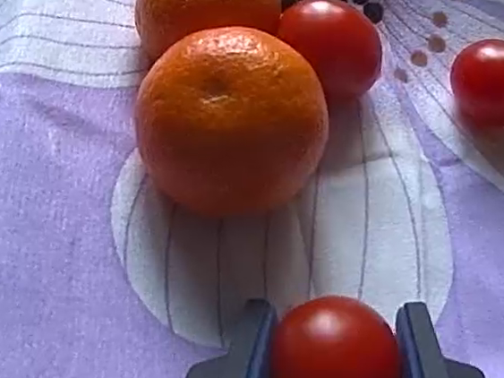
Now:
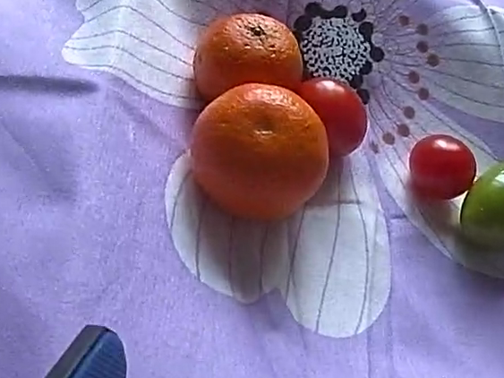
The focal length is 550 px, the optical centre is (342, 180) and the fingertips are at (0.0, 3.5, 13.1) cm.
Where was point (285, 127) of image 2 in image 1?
[245, 84]
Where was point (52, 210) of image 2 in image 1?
out of view
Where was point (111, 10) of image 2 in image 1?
out of view
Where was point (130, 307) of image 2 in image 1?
out of view
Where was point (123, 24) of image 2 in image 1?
[29, 4]
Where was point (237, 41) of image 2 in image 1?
out of view
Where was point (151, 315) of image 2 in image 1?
out of view
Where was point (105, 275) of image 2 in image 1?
[32, 362]
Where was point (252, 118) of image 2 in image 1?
[195, 83]
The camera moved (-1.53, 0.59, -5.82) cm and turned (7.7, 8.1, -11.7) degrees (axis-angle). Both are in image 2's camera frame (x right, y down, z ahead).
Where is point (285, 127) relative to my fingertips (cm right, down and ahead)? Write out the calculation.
In image 1: (245, 84)
Lens distortion: small
Corrected for the turn = (245, 84) rotated by (-7.7, -8.1, 11.7) degrees = (180, 131)
Parallax in x = 180 - 285 = -105 px
Pixels from centre = 180 - 342 = -162 px
Depth = (focal length * move right - pixels from centre * move ahead) / parallax = (550 * (-1.53) - (-162) * (-5.82)) / (-105) = (-841.5 - 942.84) / (-105) = -1784.34 / (-105) = 17.0 cm
Right of the camera = (x - centre x) * depth / focal length = (285 - 342) * 17.0 / 550 = -1.8 cm
Down from the camera = (y - centre y) * depth / focal length = (127 - 180) * 17.0 / 550 = -1.6 cm
Offset = (right, down, depth) - fingertips = (-1.8, -1.6, 17.0) - (0.0, 3.5, 13.1) = (-1.8, -5.1, 3.9) cm
Would the fingertips close on that exact spot? no
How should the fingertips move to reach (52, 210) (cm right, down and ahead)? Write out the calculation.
In image 1: out of view, so can't triangulate
Depth ≈ 13.5 cm
Right of the camera ≈ -7.9 cm
Down from the camera ≈ 0.8 cm
Offset = (right, down, depth) - fingertips = (-7.9, 0.8, 13.5) - (0.0, 3.5, 13.1) = (-7.9, -2.7, 0.4) cm
Would the fingertips close on that exact spot? no
